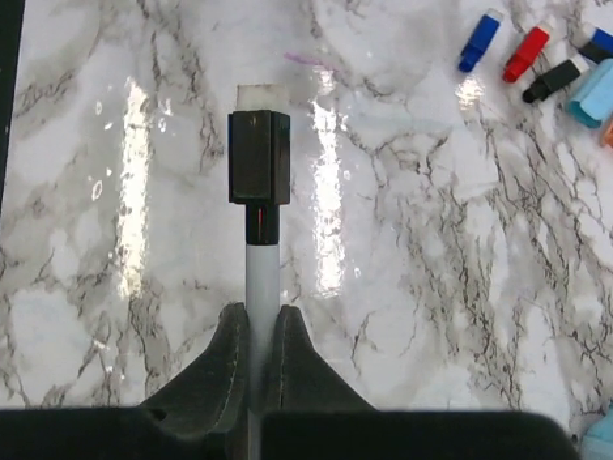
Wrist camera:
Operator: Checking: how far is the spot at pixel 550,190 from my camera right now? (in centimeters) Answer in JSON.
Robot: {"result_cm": 29.9}
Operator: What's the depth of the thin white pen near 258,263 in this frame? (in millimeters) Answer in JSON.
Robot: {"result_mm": 131}
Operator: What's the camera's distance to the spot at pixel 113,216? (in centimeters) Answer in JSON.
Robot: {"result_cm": 27.3}
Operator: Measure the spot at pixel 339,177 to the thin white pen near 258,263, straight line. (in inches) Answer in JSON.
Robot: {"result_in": 6.5}
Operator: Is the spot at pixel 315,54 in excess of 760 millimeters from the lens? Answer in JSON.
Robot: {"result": false}
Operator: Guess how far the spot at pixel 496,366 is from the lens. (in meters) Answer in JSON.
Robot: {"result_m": 0.272}
